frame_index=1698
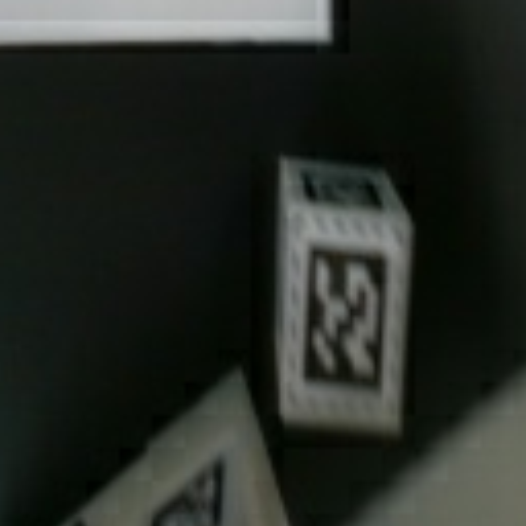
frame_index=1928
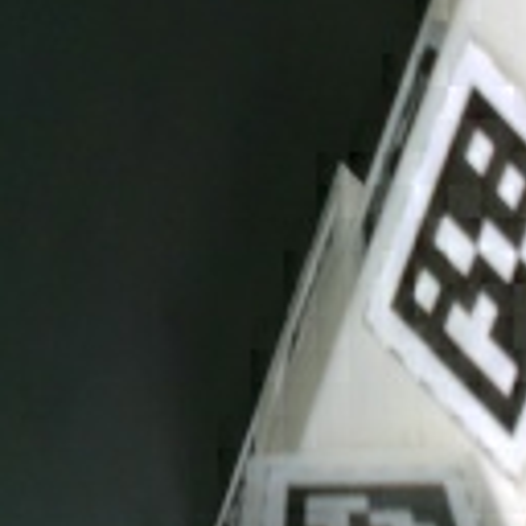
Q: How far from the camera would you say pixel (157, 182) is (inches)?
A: It's about 8.2 inches away.
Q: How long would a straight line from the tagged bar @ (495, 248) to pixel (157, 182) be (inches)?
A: Around 5.2 inches, point to point.
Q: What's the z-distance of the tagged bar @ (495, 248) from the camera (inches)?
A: Roughly 3.8 inches from the viewpoint.
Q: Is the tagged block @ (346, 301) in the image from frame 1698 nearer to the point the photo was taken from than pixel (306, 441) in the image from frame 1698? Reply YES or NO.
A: YES.
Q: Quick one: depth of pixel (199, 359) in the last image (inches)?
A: 8.5 inches.
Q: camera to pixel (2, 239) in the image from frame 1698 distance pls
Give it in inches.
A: Maybe 7.3 inches.
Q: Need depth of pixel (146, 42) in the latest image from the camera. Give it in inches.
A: About 8.0 inches.
